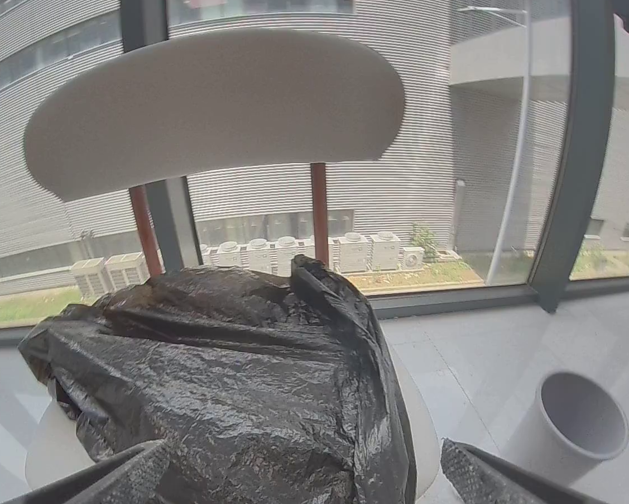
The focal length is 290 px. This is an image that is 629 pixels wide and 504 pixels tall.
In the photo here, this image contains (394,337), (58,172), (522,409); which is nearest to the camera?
(58,172)

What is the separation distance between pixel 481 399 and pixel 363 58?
842 mm

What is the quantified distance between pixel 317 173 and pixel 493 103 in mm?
838

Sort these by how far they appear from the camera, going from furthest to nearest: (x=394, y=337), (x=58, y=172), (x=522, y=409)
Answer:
(x=394, y=337), (x=522, y=409), (x=58, y=172)

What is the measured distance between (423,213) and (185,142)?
2.758 ft

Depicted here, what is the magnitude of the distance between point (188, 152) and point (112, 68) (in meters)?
0.145

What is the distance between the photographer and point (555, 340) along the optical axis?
34.30 inches

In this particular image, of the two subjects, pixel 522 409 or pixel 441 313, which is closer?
pixel 522 409

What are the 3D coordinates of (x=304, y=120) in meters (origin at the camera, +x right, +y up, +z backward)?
(-0.012, 0.175, -0.379)

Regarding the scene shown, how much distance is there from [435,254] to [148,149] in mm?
983

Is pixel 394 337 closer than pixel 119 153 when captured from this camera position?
No

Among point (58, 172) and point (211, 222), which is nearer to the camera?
point (58, 172)

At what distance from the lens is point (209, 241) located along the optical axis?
89.9cm

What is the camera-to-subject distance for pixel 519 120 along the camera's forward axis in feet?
3.038

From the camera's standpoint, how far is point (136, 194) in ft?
1.360

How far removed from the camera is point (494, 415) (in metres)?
0.634

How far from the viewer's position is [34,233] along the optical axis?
2.418 ft

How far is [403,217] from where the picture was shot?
988mm

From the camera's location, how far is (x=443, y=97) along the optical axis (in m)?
0.854

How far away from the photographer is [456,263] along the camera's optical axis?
3.559ft

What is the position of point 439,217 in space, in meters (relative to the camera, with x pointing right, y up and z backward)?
(0.445, 0.133, -1.009)

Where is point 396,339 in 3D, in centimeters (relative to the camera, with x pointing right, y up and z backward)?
(28.4, -29.2, -94.5)

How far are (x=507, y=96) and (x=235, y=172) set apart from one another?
3.112 ft
